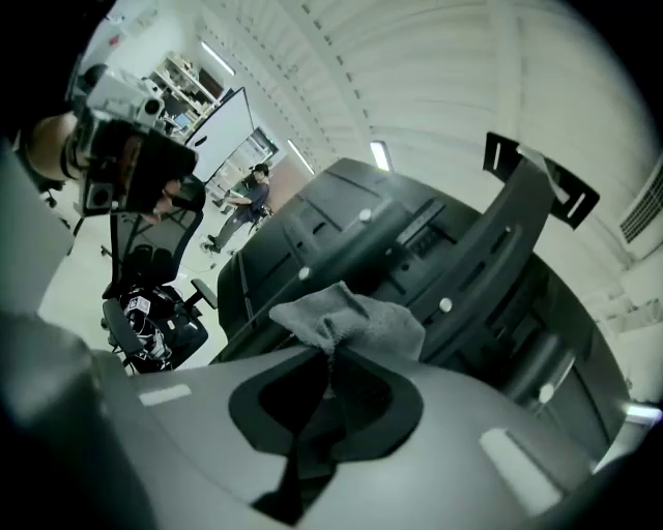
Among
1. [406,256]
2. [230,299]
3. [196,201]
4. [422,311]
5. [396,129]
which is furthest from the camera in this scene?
[396,129]

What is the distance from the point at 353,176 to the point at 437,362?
513 mm

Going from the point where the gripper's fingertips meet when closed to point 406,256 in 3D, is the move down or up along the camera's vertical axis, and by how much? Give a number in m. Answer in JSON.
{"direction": "up", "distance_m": 0.065}

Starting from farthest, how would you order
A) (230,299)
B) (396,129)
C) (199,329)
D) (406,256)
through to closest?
(396,129) > (199,329) > (230,299) > (406,256)

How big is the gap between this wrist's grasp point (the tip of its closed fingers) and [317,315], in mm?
18

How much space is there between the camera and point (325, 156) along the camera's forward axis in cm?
352.0

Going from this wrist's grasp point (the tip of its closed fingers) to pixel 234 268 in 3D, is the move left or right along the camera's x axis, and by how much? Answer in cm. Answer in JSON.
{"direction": "left", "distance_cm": 34.8}

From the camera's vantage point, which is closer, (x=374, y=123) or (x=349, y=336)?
(x=349, y=336)

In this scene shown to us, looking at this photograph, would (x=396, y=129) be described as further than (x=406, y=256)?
Yes

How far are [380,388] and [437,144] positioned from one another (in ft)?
6.67

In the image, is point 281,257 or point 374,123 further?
point 374,123

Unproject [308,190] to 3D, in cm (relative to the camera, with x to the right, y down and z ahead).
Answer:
(-8.7, -27.3, 53.5)

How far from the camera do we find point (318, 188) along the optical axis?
20.06 inches

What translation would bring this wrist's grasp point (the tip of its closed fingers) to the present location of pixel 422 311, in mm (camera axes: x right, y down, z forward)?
(99, -7, 37)

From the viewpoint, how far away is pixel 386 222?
16.1cm

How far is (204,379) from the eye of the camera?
0.148 ft

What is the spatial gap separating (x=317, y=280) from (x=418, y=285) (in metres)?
0.11

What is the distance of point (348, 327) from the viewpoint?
0.11 metres

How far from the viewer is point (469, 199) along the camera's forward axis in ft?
4.39

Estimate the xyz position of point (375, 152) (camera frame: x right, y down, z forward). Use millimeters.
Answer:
(493, -1286, 1519)

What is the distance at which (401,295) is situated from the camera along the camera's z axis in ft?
0.54

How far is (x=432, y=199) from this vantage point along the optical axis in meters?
0.31

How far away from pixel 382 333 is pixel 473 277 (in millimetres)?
115

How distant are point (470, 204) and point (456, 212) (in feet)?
5.93

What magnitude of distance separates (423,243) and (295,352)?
27.5 centimetres

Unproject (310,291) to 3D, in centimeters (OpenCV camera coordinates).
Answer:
(-2.4, 2.8, 16.8)

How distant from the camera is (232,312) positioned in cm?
40.4
